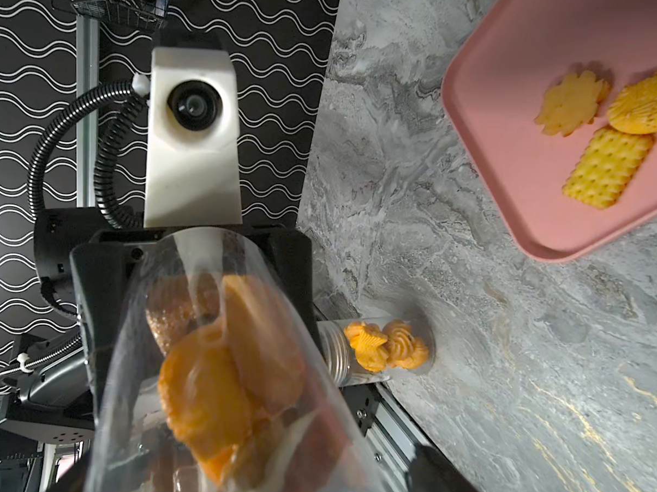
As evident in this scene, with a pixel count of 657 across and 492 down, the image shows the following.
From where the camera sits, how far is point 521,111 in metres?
0.353

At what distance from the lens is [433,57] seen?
0.449 m

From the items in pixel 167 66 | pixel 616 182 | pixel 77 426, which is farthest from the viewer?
pixel 77 426

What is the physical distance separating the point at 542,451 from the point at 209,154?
33.4cm

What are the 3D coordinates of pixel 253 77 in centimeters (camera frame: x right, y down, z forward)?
(-14.3, -28.8, 67.0)

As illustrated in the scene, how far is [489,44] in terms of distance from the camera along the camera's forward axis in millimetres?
385

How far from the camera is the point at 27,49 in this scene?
0.479m

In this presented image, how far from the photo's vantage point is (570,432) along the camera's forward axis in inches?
12.08

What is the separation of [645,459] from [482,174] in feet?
0.729

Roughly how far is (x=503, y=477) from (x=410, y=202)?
27.2 centimetres

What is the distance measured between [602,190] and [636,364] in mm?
110

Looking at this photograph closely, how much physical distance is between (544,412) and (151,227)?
0.326 meters

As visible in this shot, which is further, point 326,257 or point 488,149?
point 326,257

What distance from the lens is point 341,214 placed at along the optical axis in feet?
1.940

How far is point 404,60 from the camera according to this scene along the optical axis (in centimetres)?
49.0

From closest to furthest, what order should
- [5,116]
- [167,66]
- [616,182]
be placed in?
[167,66] → [616,182] → [5,116]

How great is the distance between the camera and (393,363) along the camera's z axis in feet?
1.372

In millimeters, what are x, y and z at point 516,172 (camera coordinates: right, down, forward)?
(157, -58, 355)

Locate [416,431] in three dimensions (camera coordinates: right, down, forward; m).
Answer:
(0.095, 0.197, 0.432)

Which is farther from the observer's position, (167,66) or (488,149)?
(488,149)

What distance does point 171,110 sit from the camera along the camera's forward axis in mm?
155

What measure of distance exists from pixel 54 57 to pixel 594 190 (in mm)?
669
